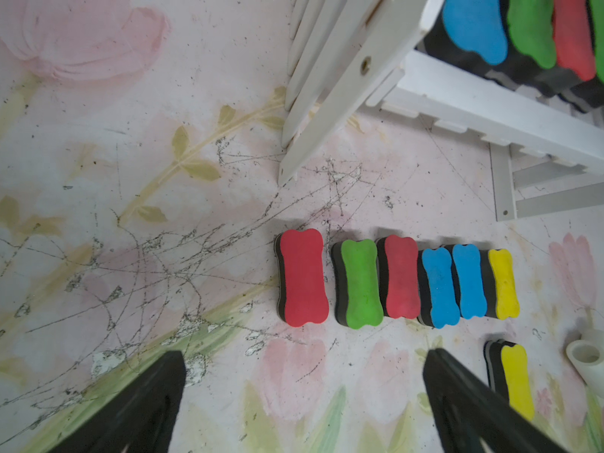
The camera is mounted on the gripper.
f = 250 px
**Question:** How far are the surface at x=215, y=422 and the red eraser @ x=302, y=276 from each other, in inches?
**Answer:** The 3D distance between the surface at x=215, y=422 and the red eraser @ x=302, y=276 comes to 5 in.

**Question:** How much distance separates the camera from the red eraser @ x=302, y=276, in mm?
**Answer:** The camera sees the red eraser @ x=302, y=276 at a depth of 205 mm.

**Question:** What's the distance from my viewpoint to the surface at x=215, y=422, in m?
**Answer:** The surface at x=215, y=422 sits 0.19 m from the camera.

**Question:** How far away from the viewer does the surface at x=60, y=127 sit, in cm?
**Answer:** In camera coordinates, the surface at x=60, y=127 has a depth of 18 cm.

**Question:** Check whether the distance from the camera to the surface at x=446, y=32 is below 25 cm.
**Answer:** yes

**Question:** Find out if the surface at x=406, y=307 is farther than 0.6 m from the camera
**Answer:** no

